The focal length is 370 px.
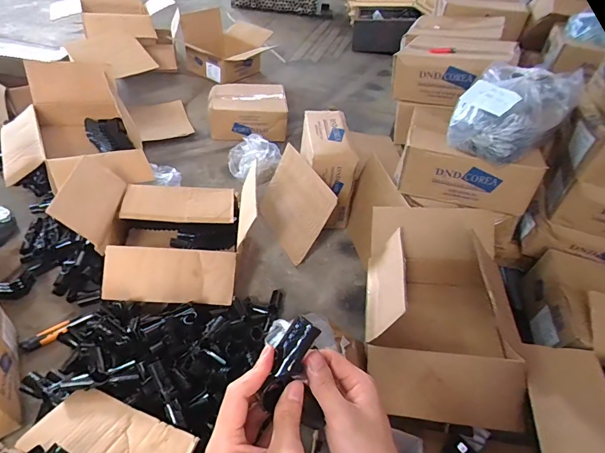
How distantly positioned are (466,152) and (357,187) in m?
0.437

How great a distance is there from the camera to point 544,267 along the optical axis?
960 millimetres

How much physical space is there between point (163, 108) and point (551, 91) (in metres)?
1.627

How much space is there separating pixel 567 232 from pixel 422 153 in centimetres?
39.0

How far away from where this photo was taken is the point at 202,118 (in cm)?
191.6

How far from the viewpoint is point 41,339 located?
872 millimetres

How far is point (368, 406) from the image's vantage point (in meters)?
0.330

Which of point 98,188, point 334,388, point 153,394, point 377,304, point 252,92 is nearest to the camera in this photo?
point 334,388

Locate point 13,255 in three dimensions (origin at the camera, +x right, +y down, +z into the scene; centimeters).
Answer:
(-82.9, 8.5, 107.1)

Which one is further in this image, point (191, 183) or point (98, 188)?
point (191, 183)

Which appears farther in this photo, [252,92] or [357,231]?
[252,92]

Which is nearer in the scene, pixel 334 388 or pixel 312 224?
pixel 334 388

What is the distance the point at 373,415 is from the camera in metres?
0.323

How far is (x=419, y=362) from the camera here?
2.505 feet

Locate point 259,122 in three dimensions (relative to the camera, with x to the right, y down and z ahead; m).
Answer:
(-0.186, -0.451, 1.616)

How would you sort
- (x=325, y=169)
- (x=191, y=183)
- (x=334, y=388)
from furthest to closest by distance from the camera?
(x=191, y=183), (x=325, y=169), (x=334, y=388)

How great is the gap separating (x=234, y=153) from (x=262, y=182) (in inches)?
7.33

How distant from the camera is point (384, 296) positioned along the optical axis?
0.841 m

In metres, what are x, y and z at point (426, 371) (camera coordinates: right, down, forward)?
(0.251, 0.294, 0.759)

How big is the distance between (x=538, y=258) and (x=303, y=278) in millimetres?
635

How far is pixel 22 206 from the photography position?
120.2cm

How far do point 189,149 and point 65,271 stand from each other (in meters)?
0.759

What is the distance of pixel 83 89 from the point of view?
139.2 centimetres
